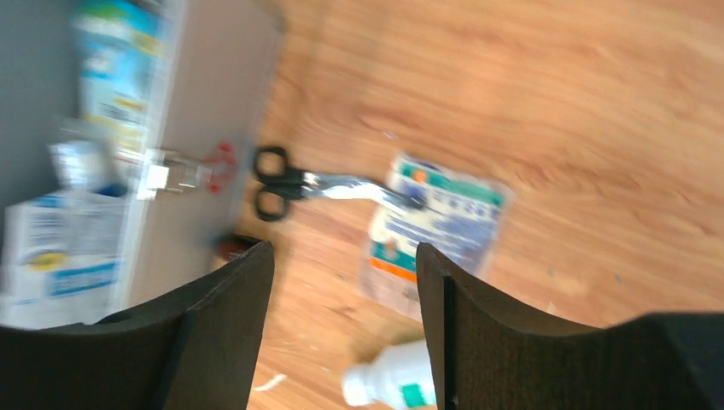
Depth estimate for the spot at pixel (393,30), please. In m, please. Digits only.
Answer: 0.278
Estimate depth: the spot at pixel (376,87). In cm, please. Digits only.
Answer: 28.4
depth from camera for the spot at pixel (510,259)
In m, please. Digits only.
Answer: 0.278
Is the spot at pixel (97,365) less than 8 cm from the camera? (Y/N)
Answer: Y.
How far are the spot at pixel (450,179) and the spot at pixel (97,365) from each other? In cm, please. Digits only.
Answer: 24.3
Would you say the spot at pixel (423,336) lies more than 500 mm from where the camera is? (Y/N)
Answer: N.
